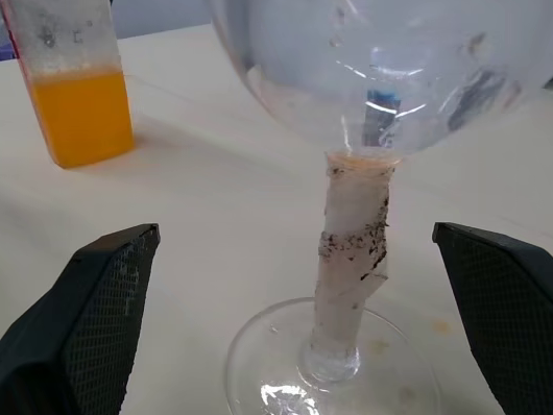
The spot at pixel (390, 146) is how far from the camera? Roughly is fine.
The range from the camera to the spot at pixel (390, 146) is 90 millimetres.
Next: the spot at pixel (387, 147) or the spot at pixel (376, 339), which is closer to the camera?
Between the spot at pixel (387, 147) and the spot at pixel (376, 339), the one closer to the camera is the spot at pixel (387, 147).
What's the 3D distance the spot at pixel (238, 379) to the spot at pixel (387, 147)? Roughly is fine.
The direct distance between the spot at pixel (238, 379) and the spot at pixel (387, 147) works out to 92 millimetres.
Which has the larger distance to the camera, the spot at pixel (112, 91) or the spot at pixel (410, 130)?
Of the spot at pixel (112, 91) and the spot at pixel (410, 130), the camera is farther from the spot at pixel (112, 91).
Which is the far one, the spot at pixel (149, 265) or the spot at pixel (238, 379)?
In terms of distance to the camera, between the spot at pixel (149, 265) and the spot at pixel (238, 379) the larger belongs to the spot at pixel (238, 379).
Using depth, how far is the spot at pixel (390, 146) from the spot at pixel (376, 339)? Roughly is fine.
Taking depth into account, the spot at pixel (390, 146) and the spot at pixel (376, 339) are 84 millimetres apart.
